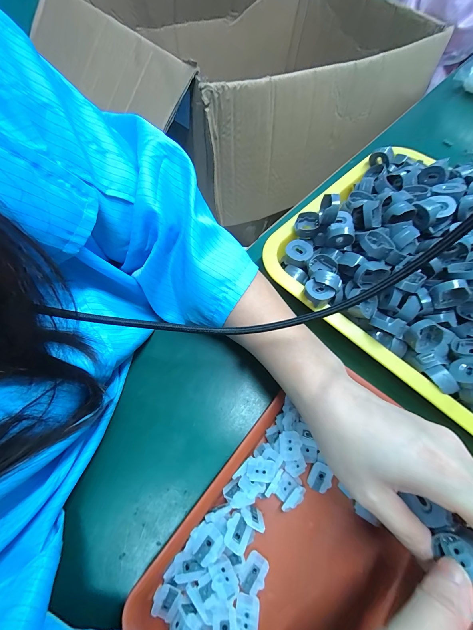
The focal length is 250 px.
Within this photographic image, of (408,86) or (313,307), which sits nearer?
(313,307)

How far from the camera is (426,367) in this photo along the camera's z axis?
21.9cm

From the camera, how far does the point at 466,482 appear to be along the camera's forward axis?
128mm

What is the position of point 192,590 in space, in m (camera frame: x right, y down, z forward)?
(-0.029, 0.179, 0.165)

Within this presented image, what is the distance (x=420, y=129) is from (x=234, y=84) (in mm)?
451

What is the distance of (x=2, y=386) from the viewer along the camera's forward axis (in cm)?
15.4

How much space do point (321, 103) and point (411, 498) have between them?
0.48 m

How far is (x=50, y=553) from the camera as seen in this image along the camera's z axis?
0.543 ft

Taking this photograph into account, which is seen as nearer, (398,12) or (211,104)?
(211,104)

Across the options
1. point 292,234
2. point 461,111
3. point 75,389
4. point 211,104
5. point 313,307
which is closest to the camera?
point 75,389

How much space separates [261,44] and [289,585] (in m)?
1.17

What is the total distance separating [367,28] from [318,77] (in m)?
0.46

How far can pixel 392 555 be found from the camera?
0.19 m

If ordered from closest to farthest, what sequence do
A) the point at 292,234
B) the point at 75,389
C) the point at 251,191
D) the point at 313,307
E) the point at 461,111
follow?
the point at 75,389 → the point at 313,307 → the point at 292,234 → the point at 251,191 → the point at 461,111

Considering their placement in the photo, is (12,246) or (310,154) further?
(310,154)

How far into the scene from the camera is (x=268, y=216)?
483mm

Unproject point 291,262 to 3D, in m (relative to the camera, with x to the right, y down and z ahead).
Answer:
(0.058, -0.055, 0.269)

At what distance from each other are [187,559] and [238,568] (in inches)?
1.40

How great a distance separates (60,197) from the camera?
0.15 m

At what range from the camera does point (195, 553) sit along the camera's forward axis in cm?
17.6

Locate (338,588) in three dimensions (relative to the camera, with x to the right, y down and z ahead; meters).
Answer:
(0.073, 0.195, 0.181)

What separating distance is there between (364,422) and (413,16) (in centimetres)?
83.9

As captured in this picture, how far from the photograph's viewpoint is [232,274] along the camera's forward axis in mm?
217
